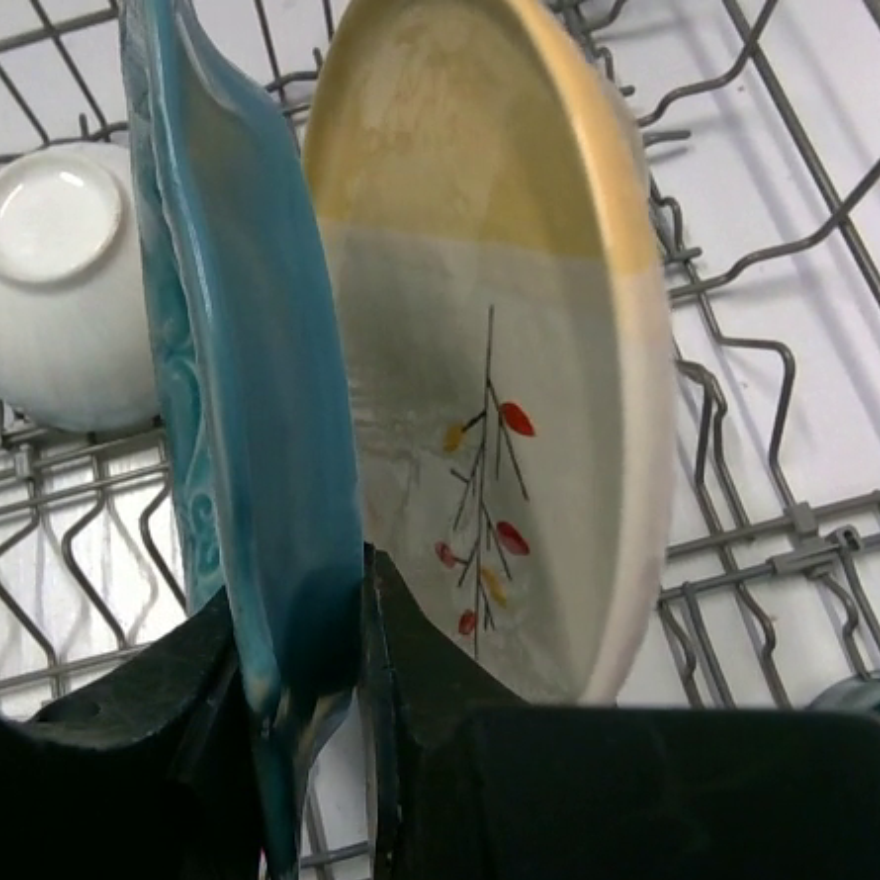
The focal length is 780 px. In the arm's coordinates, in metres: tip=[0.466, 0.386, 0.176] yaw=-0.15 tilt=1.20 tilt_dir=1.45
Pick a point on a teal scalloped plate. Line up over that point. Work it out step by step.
Teal scalloped plate: pixel (244, 356)
Spot straight below the gripper: (320, 567)
Offset right in the image ≈ 0.000 m
Offset up in the image ≈ 0.013 m
Image right, in the arm's axes = (cos(yaw), sin(yaw)) = (cos(-0.15), sin(-0.15)) = (0.989, -0.149)
Image up, in the arm's axes = (-sin(yaw), cos(yaw)) = (0.149, 0.989)
Move = offset right × image right + offset up × image up = 0.000 × (0.989, -0.149) + 0.013 × (0.149, 0.989) = (0.002, 0.013) m
New position = tip + move = (0.466, 0.386) + (0.002, 0.013) = (0.468, 0.399) m
Length of the move = √(0.002² + 0.013²) = 0.013 m
Lined up already (within 0.02 m)? 0.013 < 0.02, so yes
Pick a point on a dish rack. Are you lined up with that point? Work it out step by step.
Dish rack: pixel (807, 523)
Spot straight below the gripper: (320, 567)
Offset right in the image ≈ 0.161 m
Offset up in the image ≈ 0.043 m
Image right, in the arm's axes = (cos(yaw), sin(yaw)) = (cos(-0.15), sin(-0.15)) = (0.989, -0.149)
Image up, in the arm's axes = (-sin(yaw), cos(yaw)) = (0.149, 0.989)
Move = offset right × image right + offset up × image up = 0.161 × (0.989, -0.149) + 0.043 × (0.149, 0.989) = (0.166, 0.019) m
New position = tip + move = (0.466, 0.386) + (0.166, 0.019) = (0.632, 0.405) m
Length of the move = √(0.166² + 0.019²) = 0.167 m
Lined up (within 0.02 m)? 0.167 ≥ 0.02, so no
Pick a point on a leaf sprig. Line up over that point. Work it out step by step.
Leaf sprig: pixel (491, 337)
Spot straight below the gripper: (320, 567)
Offset right in the image ≈ 0.036 m
Offset up in the image ≈ 0.052 m
Image right, in the arm's axes = (cos(yaw), sin(yaw)) = (cos(-0.15), sin(-0.15)) = (0.989, -0.149)
Image up, in the arm's axes = (-sin(yaw), cos(yaw)) = (0.149, 0.989)
Move = offset right × image right + offset up × image up = 0.036 × (0.989, -0.149) + 0.052 × (0.149, 0.989) = (0.043, 0.046) m
New position = tip + move = (0.466, 0.386) + (0.043, 0.046) = (0.509, 0.432) m
Length of the move = √(0.043² + 0.046²) = 0.063 m
Lined up already (within 0.02 m)? 0.063 ≥ 0.02, so no
